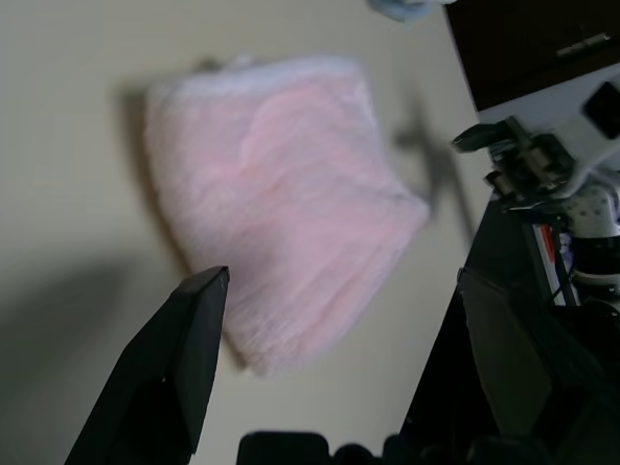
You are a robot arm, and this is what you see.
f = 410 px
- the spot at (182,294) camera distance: 10 centimeters
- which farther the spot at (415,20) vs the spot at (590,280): the spot at (415,20)
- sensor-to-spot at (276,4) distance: 29 centimeters
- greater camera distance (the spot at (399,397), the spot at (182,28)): the spot at (399,397)
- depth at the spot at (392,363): 32 centimeters
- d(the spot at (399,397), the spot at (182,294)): 26 centimeters
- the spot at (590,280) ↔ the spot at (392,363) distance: 32 centimeters
